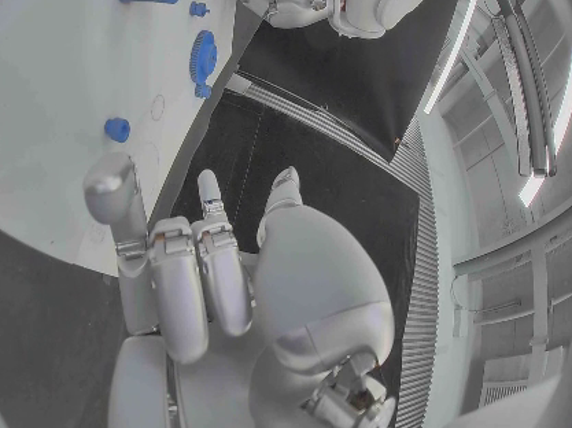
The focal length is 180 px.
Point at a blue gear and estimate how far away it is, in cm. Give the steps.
Position in the image: (203, 61)
Edges: (196, 95), (208, 31)
Apparent size = sqrt((208 - 196)^2 + (95 - 31)^2) = 65 px
Physical size: about 7.3 cm
Distance from the camera = focal length * physical size / apparent size = 180 * 7.3 / 65 = 20.2 cm
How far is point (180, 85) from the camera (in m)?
0.20
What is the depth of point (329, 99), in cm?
87.5
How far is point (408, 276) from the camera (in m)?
0.82
